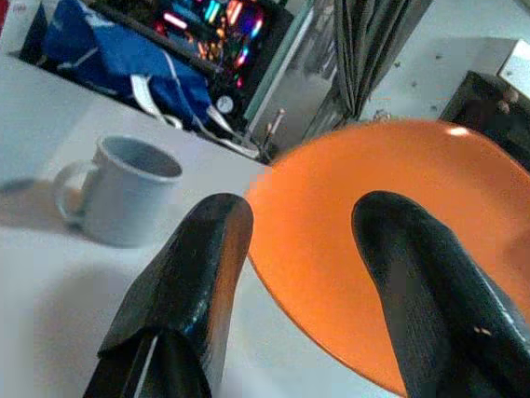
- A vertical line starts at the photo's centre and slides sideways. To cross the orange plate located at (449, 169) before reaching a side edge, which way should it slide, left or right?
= right
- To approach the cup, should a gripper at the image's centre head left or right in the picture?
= left
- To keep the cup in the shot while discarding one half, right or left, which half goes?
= right
